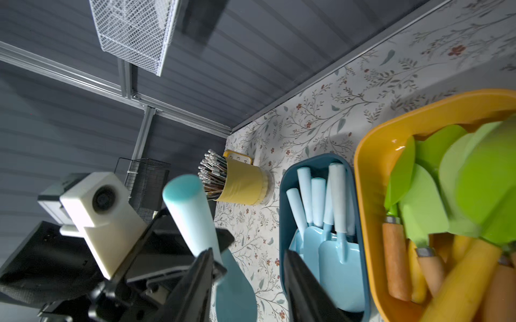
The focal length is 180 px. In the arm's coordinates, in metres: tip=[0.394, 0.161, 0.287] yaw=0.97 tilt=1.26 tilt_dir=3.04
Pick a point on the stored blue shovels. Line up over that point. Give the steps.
Stored blue shovels: pixel (337, 251)
Going straight down, the gripper lands at: (417, 267)
Offset right in the image ≈ -0.097 m
Offset up in the image ≈ 0.021 m
Image right, in the arm's axes = (cos(yaw), sin(yaw)) = (cos(0.97), sin(0.97)) = (0.565, 0.825)
Image up, in the arm's axes = (-sin(yaw), cos(yaw)) = (-0.825, 0.565)
Move = offset right × image right + offset up × image up = -0.097 × (0.565, 0.825) + 0.021 × (-0.825, 0.565) = (-0.072, -0.068) m
New position = tip + move = (0.394, 0.161) + (-0.072, -0.068) = (0.322, 0.093) m
Length of the move = √((-0.072)² + (-0.068)²) = 0.099 m
Lined up before the move (within 0.02 m)? 0.099 ≥ 0.02, so no
